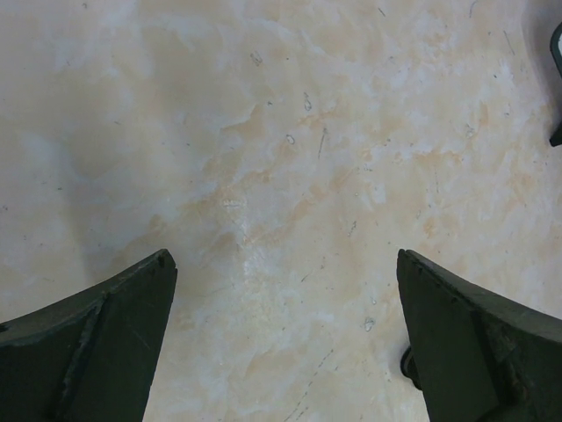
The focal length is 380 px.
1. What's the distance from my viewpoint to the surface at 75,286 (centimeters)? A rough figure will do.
About 16 cm from the camera.
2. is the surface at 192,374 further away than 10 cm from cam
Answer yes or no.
Yes
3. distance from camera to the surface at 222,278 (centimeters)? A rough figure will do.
It's about 20 cm away.
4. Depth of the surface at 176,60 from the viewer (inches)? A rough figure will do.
Roughly 7 in from the viewpoint.
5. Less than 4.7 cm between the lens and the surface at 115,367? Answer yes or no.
No
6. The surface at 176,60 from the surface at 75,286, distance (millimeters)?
About 115 mm, straight-line.
